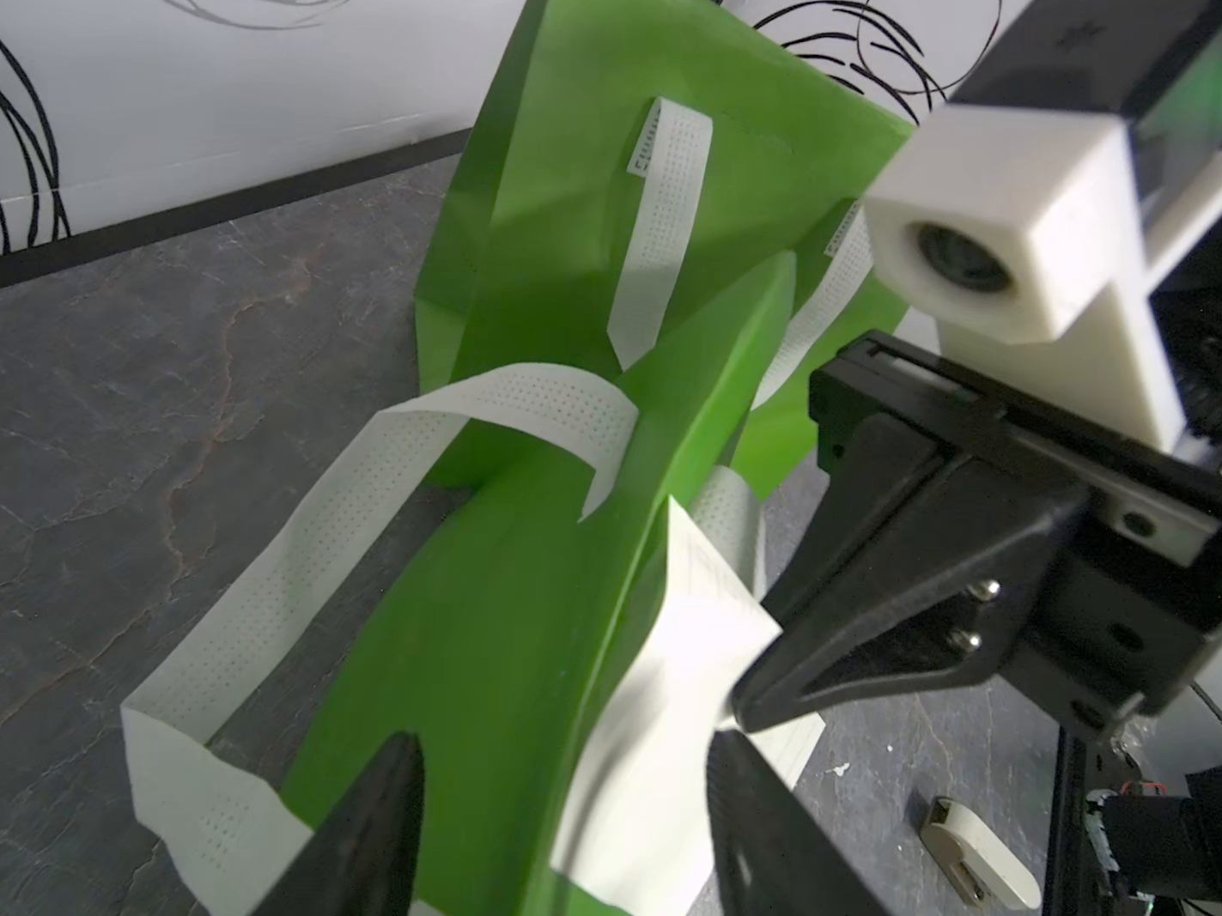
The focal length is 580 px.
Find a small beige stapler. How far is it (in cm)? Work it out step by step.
Location: (968, 850)
Endpoints: (952, 885), (1000, 840)
Size in the image = √((1000 - 952)² + (885 - 840)²) = 66 px
Physical size ≈ 4.3 cm
Distance from the camera = focal length × physical size / size in the image = 580 × 4.3 / 66 = 37.8 cm
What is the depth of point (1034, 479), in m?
0.129
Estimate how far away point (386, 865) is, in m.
0.076
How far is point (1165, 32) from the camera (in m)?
0.083
